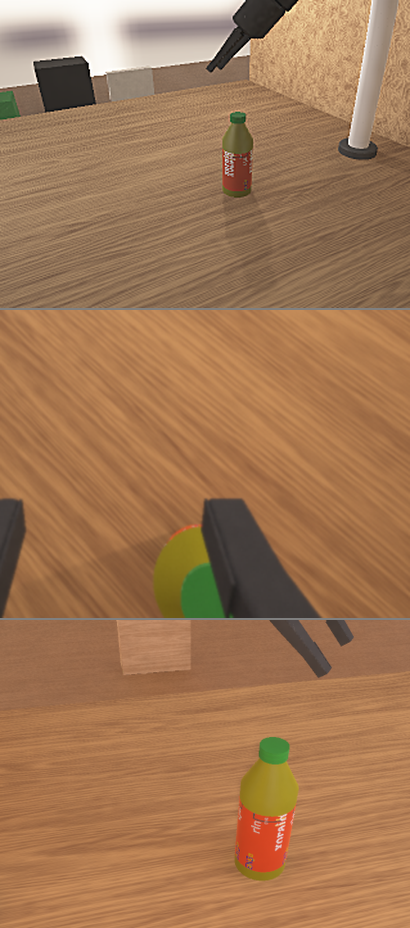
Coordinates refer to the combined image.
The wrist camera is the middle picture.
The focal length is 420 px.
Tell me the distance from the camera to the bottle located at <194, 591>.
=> 19.9 cm.
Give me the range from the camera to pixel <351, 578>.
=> 37.3 cm.
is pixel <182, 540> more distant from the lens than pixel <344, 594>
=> No.
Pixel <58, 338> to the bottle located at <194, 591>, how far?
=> 29.1 cm.
